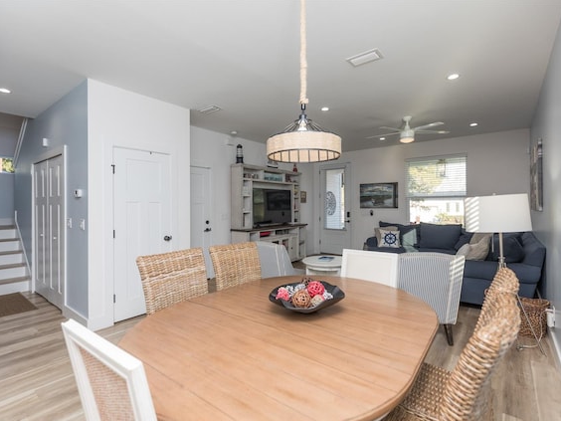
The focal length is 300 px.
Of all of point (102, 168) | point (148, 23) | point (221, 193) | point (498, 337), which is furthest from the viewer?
point (221, 193)

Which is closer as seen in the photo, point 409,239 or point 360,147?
point 409,239

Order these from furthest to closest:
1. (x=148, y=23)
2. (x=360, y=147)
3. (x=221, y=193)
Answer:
(x=360, y=147) → (x=221, y=193) → (x=148, y=23)

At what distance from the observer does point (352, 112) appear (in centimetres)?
419

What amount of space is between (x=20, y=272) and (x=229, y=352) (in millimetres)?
5325

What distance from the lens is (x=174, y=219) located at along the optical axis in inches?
152

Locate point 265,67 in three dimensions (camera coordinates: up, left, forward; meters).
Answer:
(1.33, 0.15, 2.79)

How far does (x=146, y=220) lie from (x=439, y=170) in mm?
5422

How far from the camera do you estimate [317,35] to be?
90.0 inches

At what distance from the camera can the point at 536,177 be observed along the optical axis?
142 inches

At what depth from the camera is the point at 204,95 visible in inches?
137

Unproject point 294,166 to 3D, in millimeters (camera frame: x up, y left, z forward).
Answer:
(1003, -326, 6917)

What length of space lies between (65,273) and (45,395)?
1.72 m

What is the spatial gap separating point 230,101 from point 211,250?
7.33ft

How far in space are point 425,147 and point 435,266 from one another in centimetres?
424

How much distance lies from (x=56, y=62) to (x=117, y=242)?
1806mm

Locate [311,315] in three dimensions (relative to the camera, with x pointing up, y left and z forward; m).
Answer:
(-0.52, -0.15, 1.48)

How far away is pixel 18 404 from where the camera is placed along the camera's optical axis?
1.96m

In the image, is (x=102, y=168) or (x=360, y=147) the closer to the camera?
(x=102, y=168)

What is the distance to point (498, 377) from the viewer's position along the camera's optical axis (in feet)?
7.35

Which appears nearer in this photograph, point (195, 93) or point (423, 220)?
point (195, 93)

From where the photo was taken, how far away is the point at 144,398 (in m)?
0.63

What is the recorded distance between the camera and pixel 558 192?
237cm
